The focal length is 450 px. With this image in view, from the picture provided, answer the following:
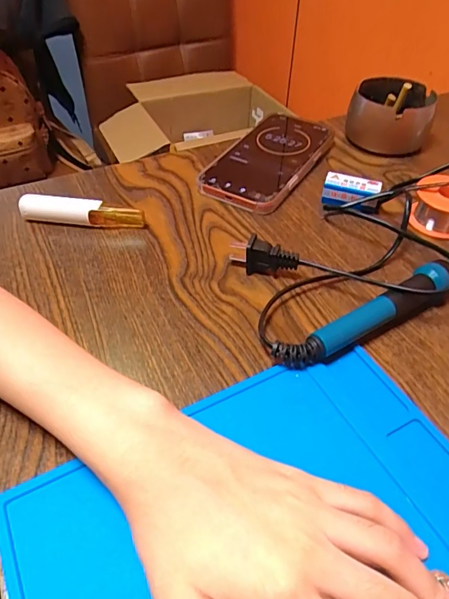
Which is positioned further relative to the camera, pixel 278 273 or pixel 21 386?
pixel 278 273

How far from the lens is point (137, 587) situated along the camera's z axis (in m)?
0.205

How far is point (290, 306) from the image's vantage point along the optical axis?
1.076 ft

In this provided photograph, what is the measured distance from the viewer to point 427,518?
0.228 m

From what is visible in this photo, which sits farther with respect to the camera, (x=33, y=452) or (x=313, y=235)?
(x=313, y=235)

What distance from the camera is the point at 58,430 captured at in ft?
0.717

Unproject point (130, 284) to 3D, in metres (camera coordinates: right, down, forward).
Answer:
(-0.071, -0.011, 0.340)

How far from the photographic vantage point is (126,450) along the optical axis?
205 millimetres

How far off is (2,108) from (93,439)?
34.38 inches

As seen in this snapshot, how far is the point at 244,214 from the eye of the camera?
0.409 metres

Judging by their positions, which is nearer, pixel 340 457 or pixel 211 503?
pixel 211 503

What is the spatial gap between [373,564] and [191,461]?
0.086m

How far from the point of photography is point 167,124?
1.084m

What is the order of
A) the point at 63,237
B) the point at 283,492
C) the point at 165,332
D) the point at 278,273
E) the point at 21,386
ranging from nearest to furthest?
the point at 283,492
the point at 21,386
the point at 165,332
the point at 278,273
the point at 63,237

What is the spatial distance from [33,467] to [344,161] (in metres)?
0.405

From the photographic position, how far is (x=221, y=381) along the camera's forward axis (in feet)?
0.922

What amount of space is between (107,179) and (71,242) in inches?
3.64

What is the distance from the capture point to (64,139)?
3.459 ft

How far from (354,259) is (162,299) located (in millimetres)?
157

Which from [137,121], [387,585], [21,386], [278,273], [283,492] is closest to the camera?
[387,585]

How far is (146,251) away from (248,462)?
209 millimetres

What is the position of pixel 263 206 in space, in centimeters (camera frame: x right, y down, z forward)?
(3.5, -8.3, 40.3)

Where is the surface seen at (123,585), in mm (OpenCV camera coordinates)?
(-46, 130, 206)
